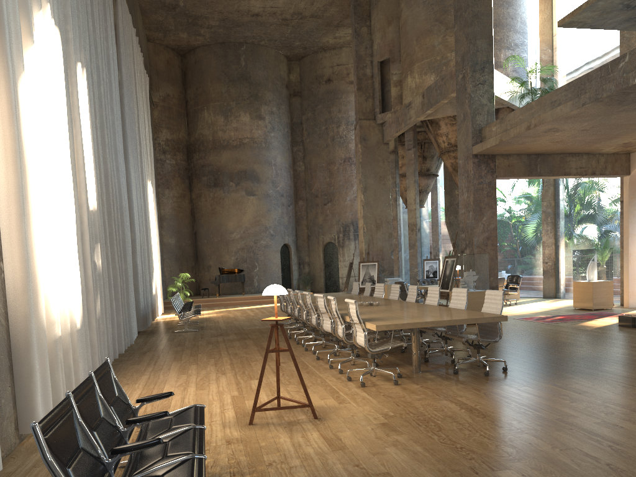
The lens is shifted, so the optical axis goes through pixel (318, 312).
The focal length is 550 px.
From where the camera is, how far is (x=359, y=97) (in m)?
19.2

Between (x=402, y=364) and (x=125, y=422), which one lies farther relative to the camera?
(x=402, y=364)

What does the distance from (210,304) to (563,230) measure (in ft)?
74.3

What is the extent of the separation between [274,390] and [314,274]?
21.1 m

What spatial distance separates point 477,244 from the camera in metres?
12.9

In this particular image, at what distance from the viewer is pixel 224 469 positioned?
13.0 ft

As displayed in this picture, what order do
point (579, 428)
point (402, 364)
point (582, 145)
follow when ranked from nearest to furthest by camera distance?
point (579, 428), point (402, 364), point (582, 145)

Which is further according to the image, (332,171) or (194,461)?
(332,171)

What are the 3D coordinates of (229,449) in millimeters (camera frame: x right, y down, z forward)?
(-714, 1105, 4402)

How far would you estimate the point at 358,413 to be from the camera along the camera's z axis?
5259mm

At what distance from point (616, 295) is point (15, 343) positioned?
120 ft

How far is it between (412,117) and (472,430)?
13994mm

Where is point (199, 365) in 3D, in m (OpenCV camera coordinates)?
(-1.84, 0.82, 8.45)

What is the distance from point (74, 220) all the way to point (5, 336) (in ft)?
8.16

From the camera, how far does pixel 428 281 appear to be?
17.2m

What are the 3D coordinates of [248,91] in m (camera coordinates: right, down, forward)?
(-3.12, -9.94, 24.57)

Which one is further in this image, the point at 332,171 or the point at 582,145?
the point at 332,171

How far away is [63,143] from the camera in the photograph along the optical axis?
653 centimetres

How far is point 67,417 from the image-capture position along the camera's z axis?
8.90 feet

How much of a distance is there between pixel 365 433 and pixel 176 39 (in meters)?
23.9

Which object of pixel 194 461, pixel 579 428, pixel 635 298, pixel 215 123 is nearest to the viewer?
pixel 194 461

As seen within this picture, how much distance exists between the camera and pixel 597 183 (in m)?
38.6

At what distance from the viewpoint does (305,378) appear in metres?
7.06
